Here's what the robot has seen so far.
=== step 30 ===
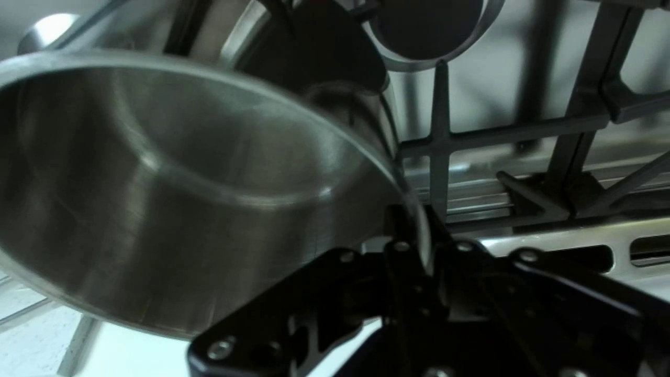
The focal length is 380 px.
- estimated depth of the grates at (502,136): 24.8 cm
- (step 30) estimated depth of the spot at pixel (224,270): 21.9 cm
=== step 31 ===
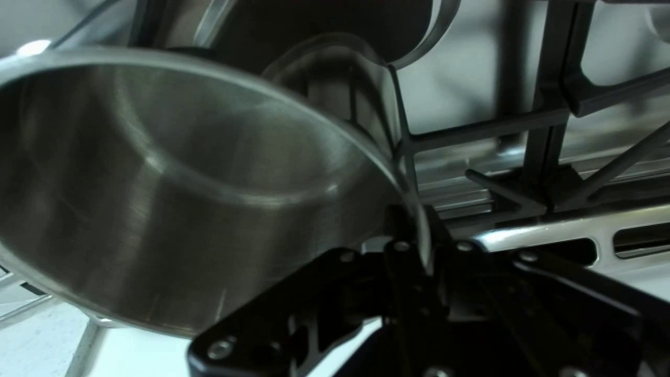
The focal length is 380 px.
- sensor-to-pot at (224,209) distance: 23.3 cm
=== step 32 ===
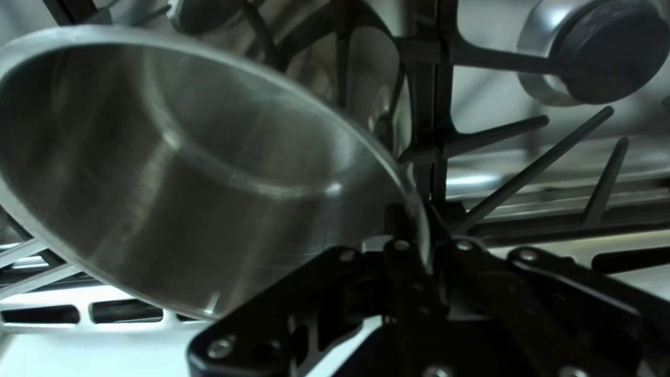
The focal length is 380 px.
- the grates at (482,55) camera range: 22.5 cm
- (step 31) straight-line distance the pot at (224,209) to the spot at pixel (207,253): 2.8 cm
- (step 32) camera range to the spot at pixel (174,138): 21.7 cm
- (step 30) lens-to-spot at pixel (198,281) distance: 21.4 cm
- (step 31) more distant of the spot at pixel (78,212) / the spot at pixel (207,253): The spot at pixel (207,253)
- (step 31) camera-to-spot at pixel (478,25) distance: 24.4 cm
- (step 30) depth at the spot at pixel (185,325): 20.2 cm
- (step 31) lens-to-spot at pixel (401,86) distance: 26.8 cm
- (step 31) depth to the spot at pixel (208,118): 20.8 cm
